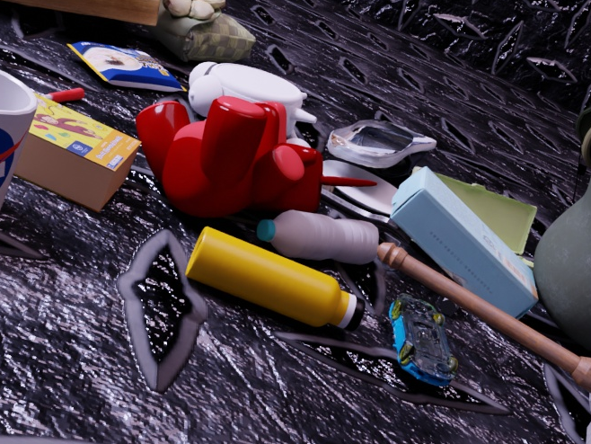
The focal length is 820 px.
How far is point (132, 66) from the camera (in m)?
1.023
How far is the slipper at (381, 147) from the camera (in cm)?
113.4
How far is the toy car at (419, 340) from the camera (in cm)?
69.4
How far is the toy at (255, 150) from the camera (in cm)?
79.2
